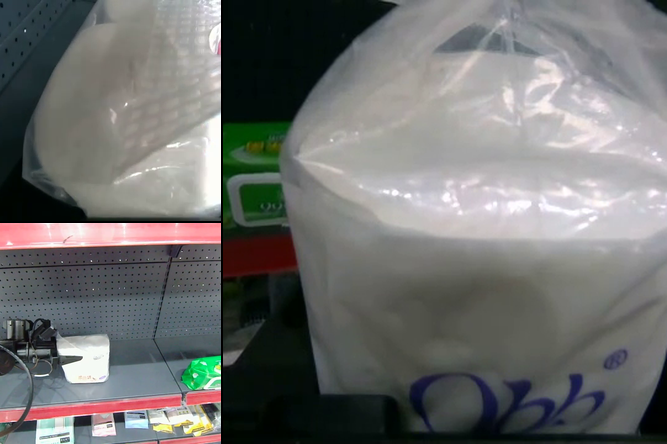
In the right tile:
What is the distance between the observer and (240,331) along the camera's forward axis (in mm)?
698

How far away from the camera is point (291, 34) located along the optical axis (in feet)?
1.81

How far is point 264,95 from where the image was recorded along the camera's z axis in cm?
59.1

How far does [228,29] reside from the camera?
20.70 inches

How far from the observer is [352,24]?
0.56 meters

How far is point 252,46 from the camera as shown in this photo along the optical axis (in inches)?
21.50

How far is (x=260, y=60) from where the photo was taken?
0.56 metres

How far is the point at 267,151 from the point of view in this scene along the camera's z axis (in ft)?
1.20

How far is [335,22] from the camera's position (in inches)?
21.87
